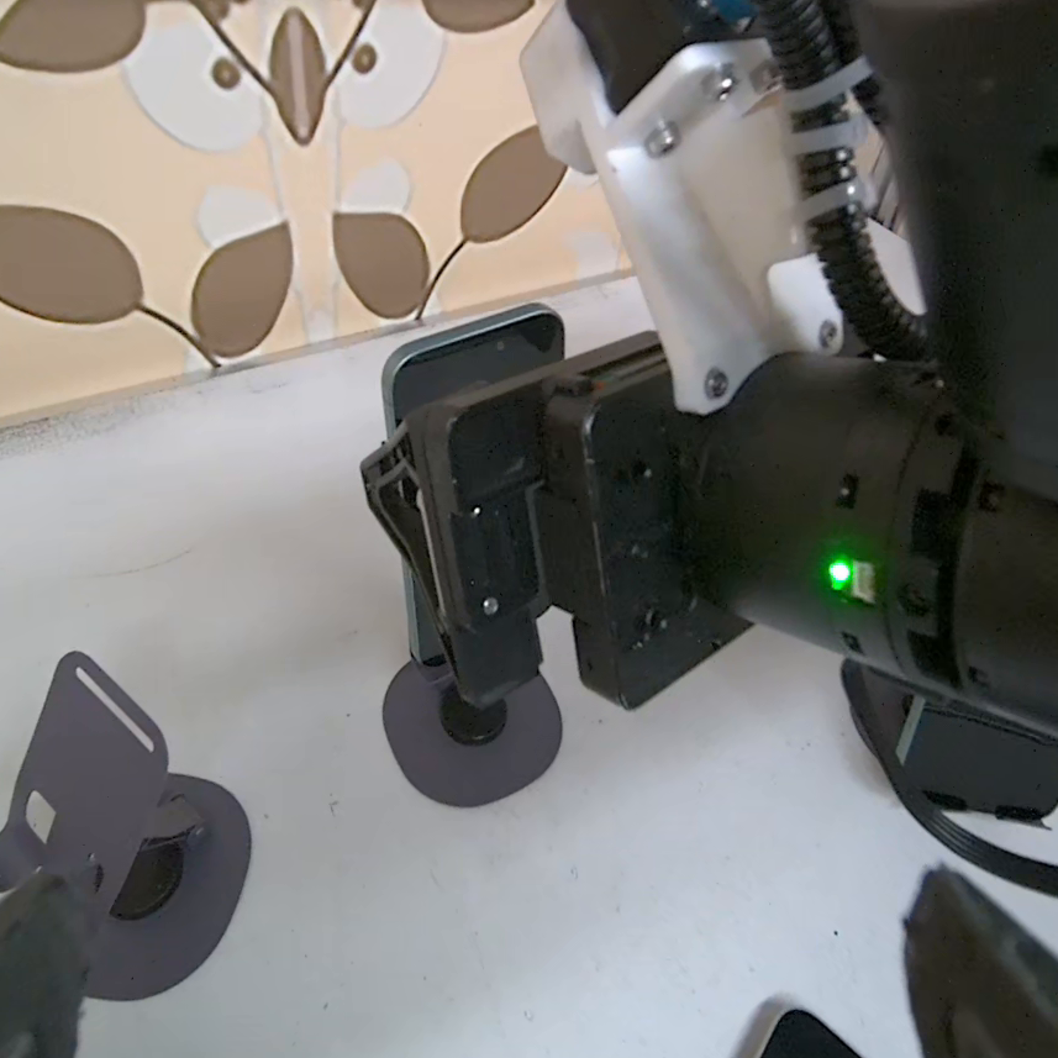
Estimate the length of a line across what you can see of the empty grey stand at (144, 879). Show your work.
Physical size ≈ 10.3 cm
Edge pixels: (22, 761), (215, 947)
Apparent size = √((215 − 22)² + (947 − 761)²) = 268 px
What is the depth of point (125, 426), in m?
0.53
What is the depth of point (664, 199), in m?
0.17
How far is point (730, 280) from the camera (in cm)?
17.4
